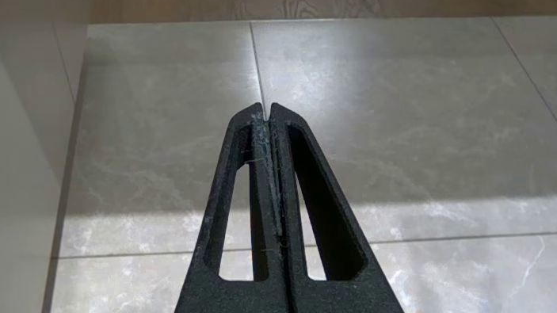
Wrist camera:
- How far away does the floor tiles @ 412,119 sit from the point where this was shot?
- About 1.098 m from the camera.
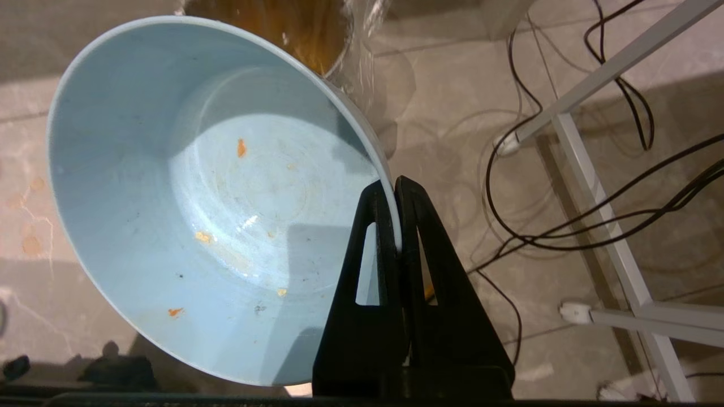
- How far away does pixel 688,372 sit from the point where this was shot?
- About 0.688 m from the camera.
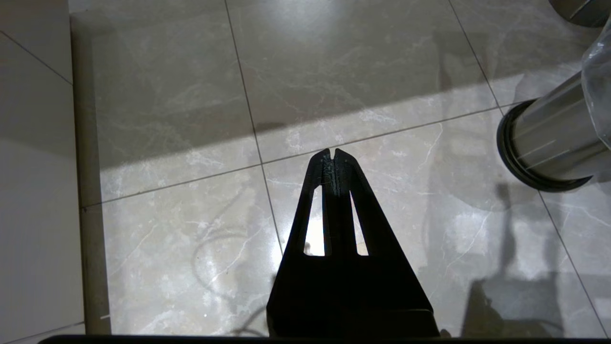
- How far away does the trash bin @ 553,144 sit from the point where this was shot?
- About 0.614 m from the camera.
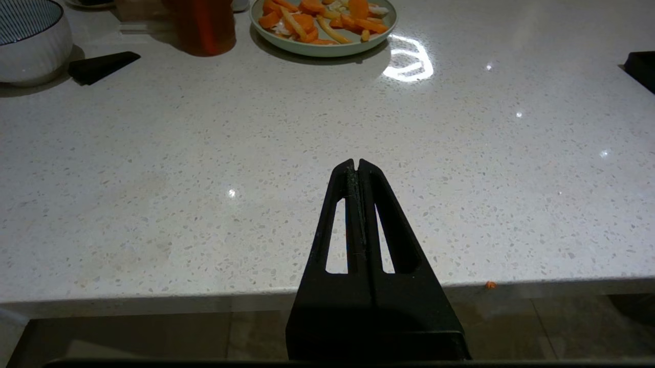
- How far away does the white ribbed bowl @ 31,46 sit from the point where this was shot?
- About 0.318 m from the camera.
